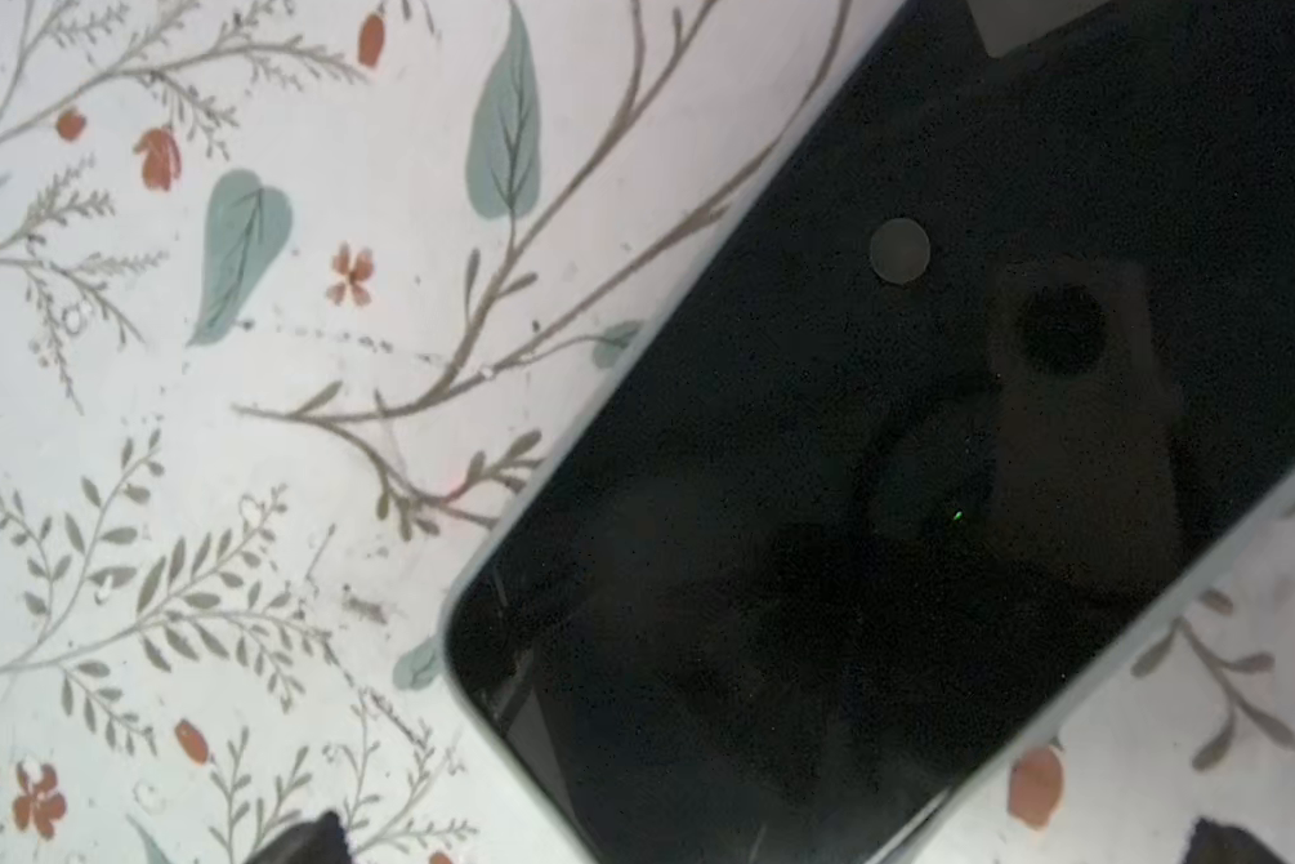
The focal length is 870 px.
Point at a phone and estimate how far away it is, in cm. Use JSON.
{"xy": [1153, 187], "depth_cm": 10.8}
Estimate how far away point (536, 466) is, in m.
0.142
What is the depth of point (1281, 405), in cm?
10.4
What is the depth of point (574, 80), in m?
0.137
